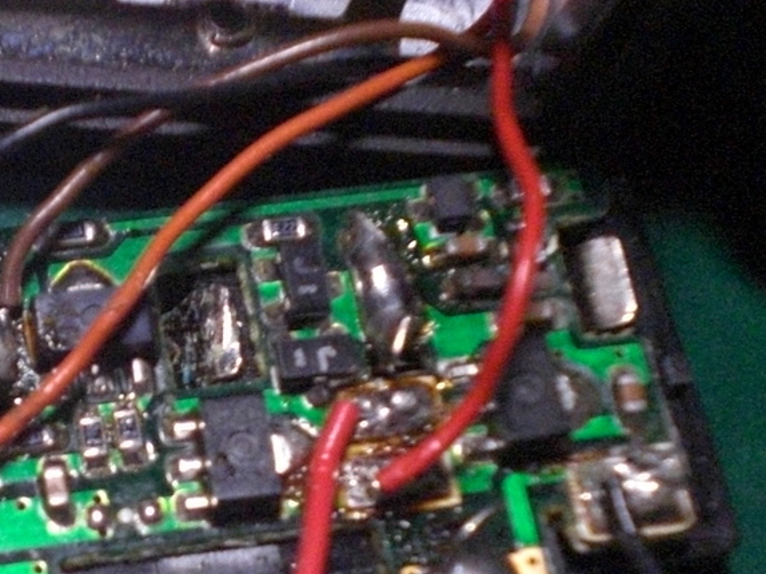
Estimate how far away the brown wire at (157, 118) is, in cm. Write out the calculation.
Endpoints: (0, 284), (489, 12)
Actual size ≈ 2.2 cm
Size in pixels = √((489 - 0)² + (284 - 12)²) = 560 px
Focal length ≈ 2360 px
Distance from the camera = focal length · actual size / size in pixels = 2360 · 2.2 / 560 = 9.3 cm
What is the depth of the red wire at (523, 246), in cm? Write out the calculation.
Endpoints: (511, 48), (392, 494)
Actual size ≈ 1.8 cm
Size in pixels = √((511 - 392)² + (494 - 48)²) = 462 px
Distance from the camera = focal length · actual size / size in pixels = 2360 · 1.8 / 462 = 9.2 cm
